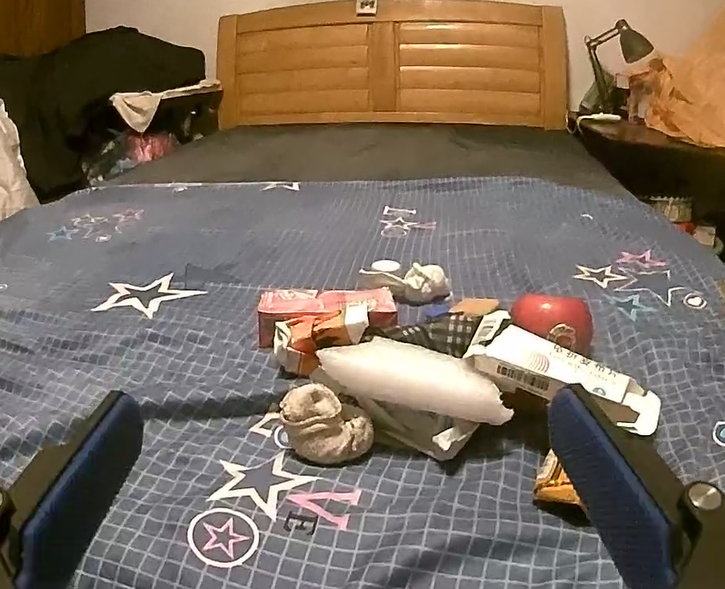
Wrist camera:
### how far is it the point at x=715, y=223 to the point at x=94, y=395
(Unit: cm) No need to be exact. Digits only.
172

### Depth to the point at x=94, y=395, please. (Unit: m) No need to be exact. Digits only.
0.39

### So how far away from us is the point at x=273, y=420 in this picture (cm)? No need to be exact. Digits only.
38

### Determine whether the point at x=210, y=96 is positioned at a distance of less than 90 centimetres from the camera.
Nope

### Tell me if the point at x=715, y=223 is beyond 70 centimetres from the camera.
Yep

